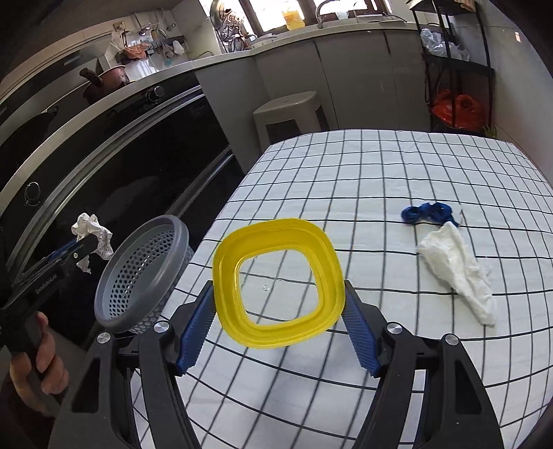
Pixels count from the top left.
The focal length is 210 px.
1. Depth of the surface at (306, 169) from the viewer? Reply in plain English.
The z-distance from the camera to the surface at (306, 169) is 38.0 cm.
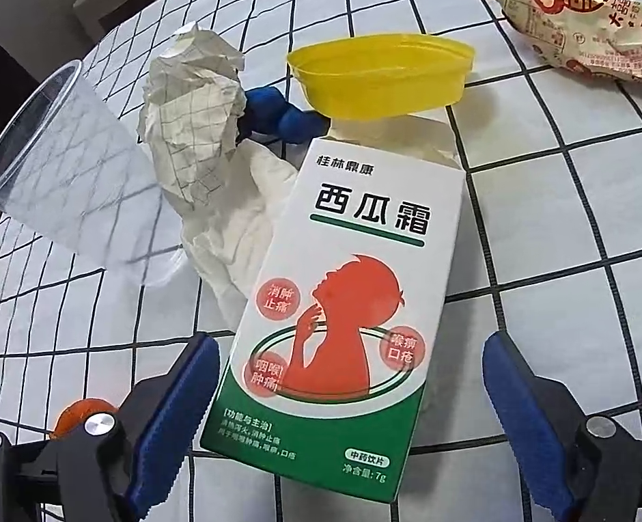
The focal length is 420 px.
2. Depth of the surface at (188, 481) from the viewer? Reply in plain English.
The z-distance from the camera to the surface at (188, 481) is 14.0 cm.
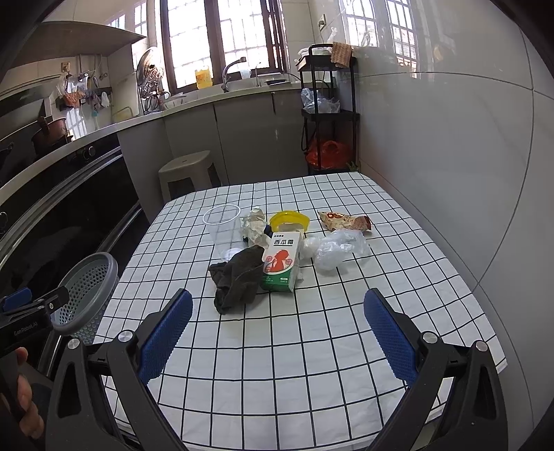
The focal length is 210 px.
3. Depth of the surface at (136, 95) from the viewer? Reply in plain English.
The z-distance from the camera to the surface at (136, 95) is 107.2 cm.
